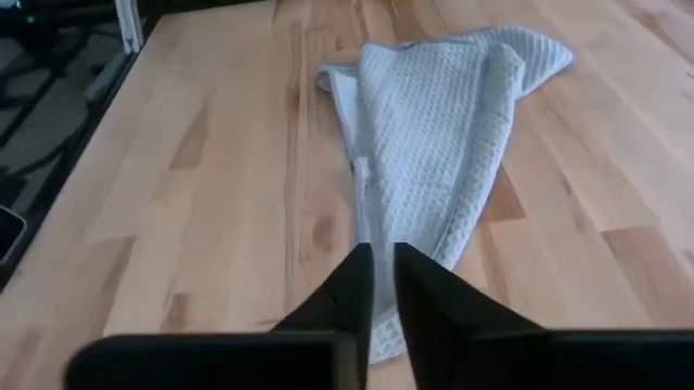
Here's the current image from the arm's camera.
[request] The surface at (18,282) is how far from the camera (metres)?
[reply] approx. 0.267 m
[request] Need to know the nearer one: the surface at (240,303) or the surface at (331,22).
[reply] the surface at (240,303)
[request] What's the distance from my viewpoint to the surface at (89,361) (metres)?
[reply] approx. 0.035 m
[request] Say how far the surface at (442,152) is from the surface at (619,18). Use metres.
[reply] approx. 0.332 m
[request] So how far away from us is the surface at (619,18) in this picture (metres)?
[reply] approx. 0.427 m
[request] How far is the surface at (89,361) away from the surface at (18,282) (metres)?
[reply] approx. 0.330 m
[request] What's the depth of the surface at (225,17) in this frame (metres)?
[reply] approx. 0.527 m
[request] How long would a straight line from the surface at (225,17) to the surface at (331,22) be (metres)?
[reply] approx. 0.170 m
